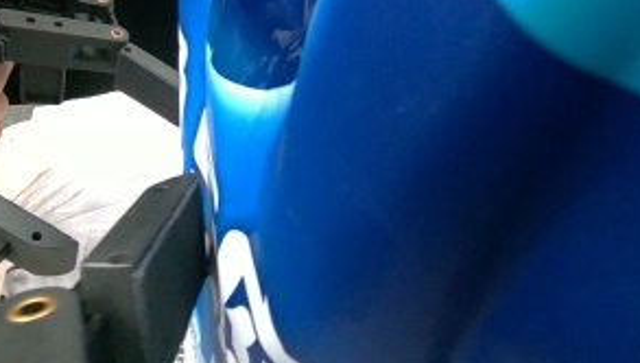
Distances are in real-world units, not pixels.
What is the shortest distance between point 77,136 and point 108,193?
0.061 meters

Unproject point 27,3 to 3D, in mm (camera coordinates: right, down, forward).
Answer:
(-124, -76, 196)

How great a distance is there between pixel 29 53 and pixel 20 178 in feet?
0.360

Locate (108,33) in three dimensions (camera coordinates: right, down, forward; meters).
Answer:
(-0.091, -0.063, 0.199)

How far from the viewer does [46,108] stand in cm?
31.9

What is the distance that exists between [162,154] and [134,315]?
0.235m

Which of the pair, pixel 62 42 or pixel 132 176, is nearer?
pixel 62 42

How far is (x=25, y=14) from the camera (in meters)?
0.186

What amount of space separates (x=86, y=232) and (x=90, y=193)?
0.030m

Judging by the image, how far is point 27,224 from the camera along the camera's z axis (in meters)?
0.147

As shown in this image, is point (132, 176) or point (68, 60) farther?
point (132, 176)

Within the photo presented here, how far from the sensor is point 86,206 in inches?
10.05

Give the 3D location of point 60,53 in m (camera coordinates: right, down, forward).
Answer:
(-0.108, -0.053, 0.194)

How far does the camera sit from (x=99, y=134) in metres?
0.301

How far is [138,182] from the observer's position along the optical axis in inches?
10.79

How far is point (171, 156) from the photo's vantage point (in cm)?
28.9

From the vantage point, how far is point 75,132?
30.1cm

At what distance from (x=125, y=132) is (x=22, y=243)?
0.169 metres

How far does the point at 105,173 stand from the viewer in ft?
0.907
